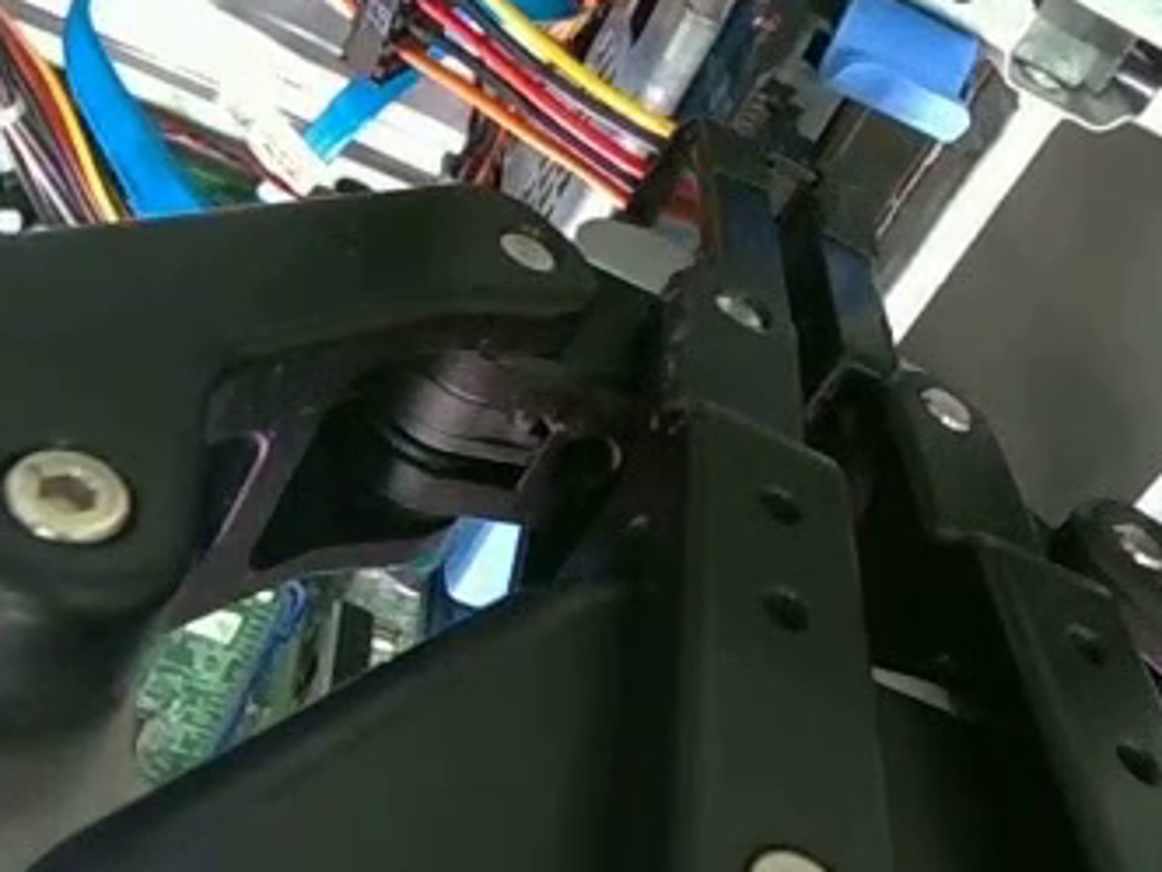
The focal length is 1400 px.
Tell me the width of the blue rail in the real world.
0.012 metres
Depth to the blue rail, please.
0.152 metres
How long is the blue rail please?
0.017 metres
